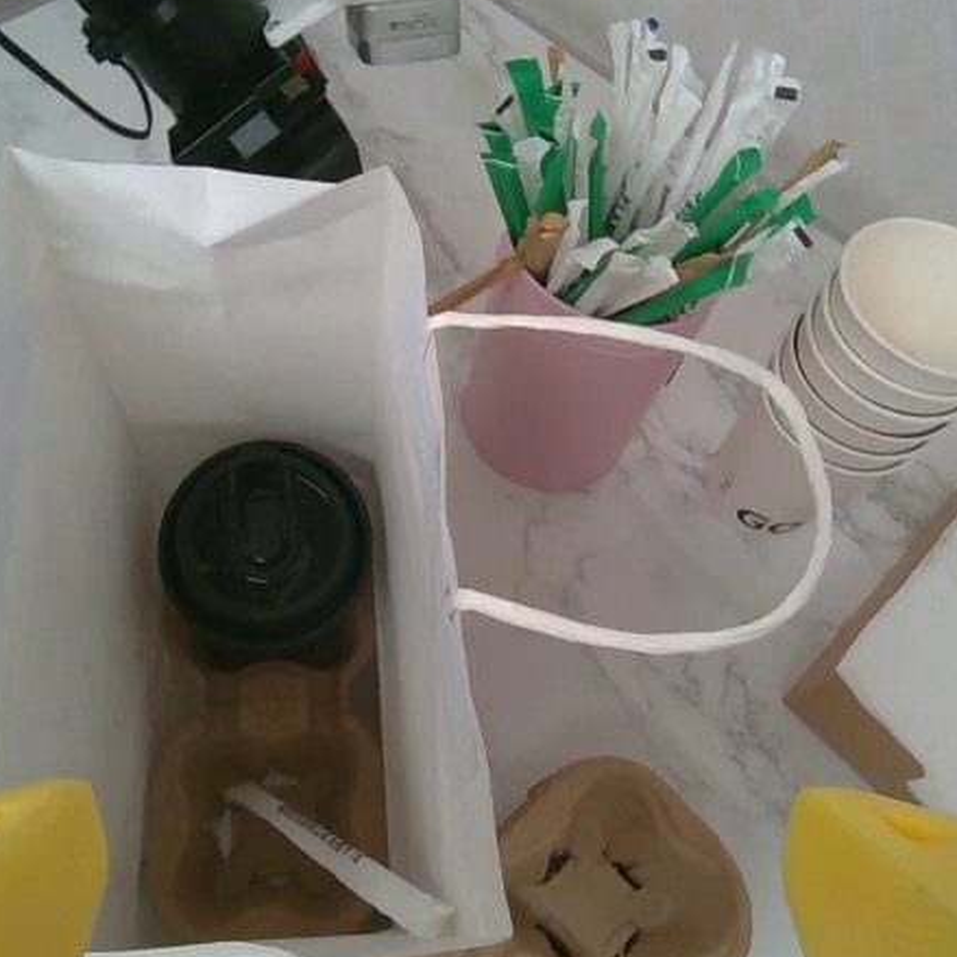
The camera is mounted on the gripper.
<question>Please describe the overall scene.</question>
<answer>An open white paper bag with a rope-like handle stands on a marbled surface, holding a dark-lidded cup in a brown molded carrier and a white wrapped stick. Beside it are a container filled with wrapped sticks, a stack of paper cups and another brown molded carrier. Yellow gripper tips are visible at the lower edges, and part of a black robotic-looking device appears at the top.</answer>
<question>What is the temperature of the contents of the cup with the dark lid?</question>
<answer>The photo cannot show that.</answer>
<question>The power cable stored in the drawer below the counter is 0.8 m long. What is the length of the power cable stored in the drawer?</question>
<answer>It is 0.8 m.</answer>
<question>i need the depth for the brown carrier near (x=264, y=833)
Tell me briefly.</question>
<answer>413 mm.</answer>
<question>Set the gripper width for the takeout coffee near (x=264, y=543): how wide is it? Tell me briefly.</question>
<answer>86 mm</answer>
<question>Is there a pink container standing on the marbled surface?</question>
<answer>Yes, a pink container stands on the marbled surface.</answer>
